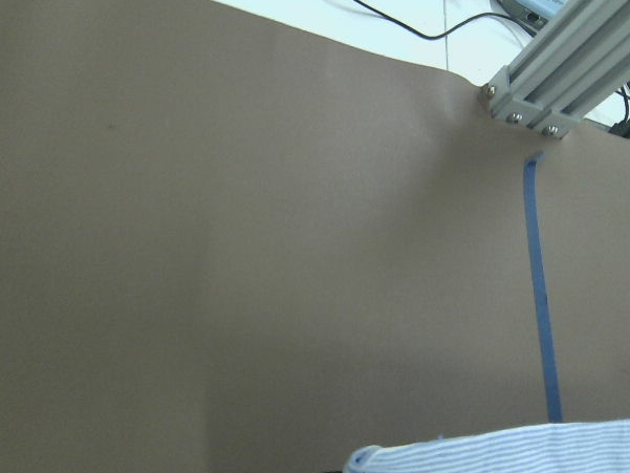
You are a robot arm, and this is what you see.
Say the depth of the point at 168,244. Answer in m. Leave out the unit.
=> 0.252
Give me the range from the camera to the point at 464,238. Answer in m. Leave out the unit.
=> 0.317
Is the point at 519,15 nearer than 0.77 m to the camera or not?
=> yes
